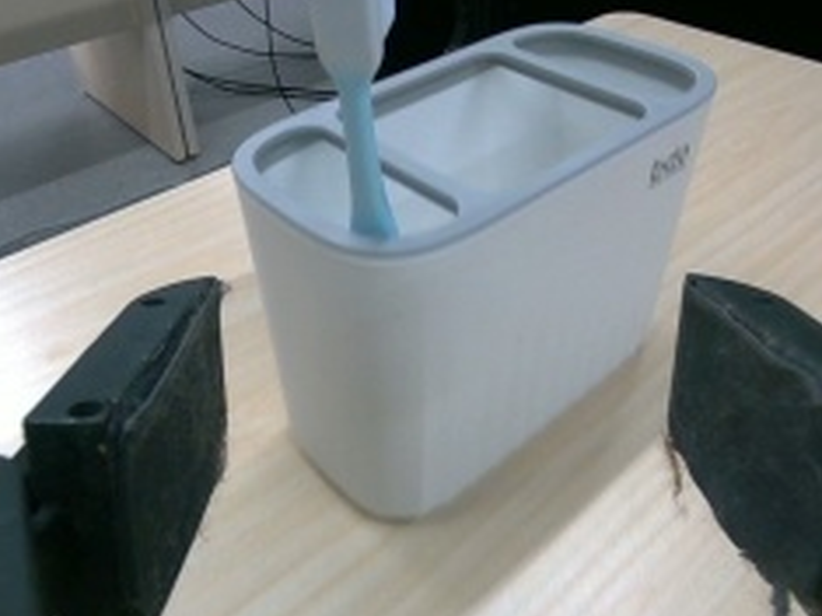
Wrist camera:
[request] How about the toothbrush holder, does it exceed 92 mm across?
a) Yes
b) No
[reply] a) Yes
[request] From where this photo was taken, how far away is the toothbrush holder?
a) 267 mm
b) 182 mm
[reply] b) 182 mm
